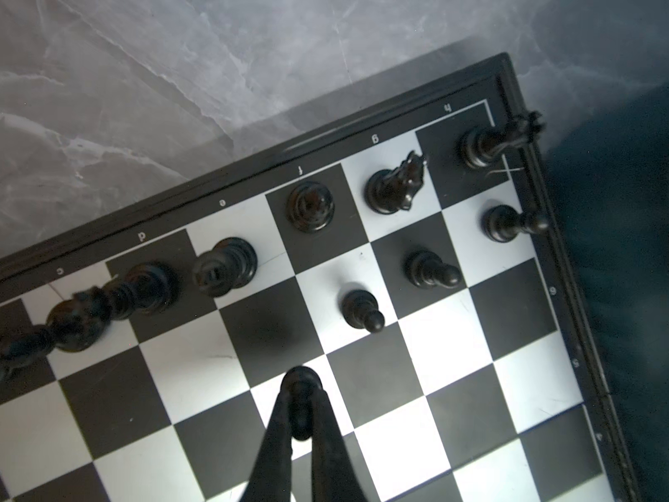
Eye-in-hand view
1. From the camera, how far is the black pawn @ (299, 393)?
Its depth is about 3.7 inches.
2. how far away is the dark square @ (271, 331) from the camera in this shot
4.7 inches.
3. Guess how far point (48, 30) is from the lens.
That's 4.5 inches.
4. If I'm looking through this camera, how far away is point (72, 180)?
Its depth is about 4.7 inches.
